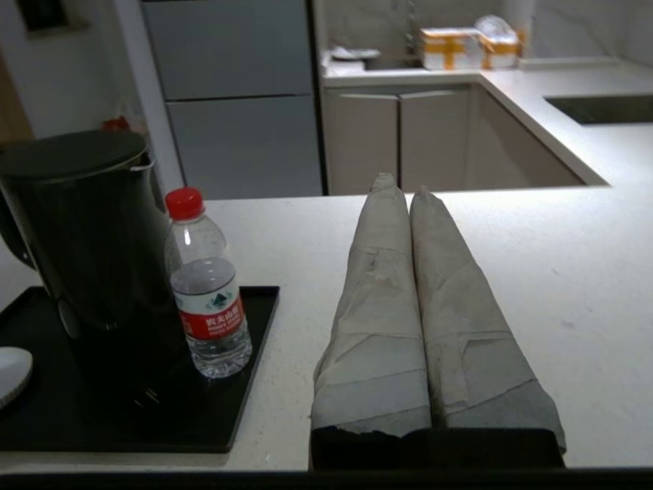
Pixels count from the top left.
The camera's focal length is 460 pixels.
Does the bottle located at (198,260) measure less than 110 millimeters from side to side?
Yes.
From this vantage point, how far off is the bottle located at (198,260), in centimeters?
43.1 centimeters.
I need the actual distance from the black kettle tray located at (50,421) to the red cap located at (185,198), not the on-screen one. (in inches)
10.7 inches.
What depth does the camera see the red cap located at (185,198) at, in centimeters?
41.1 centimeters.
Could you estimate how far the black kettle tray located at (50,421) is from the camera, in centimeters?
45.3 centimeters.
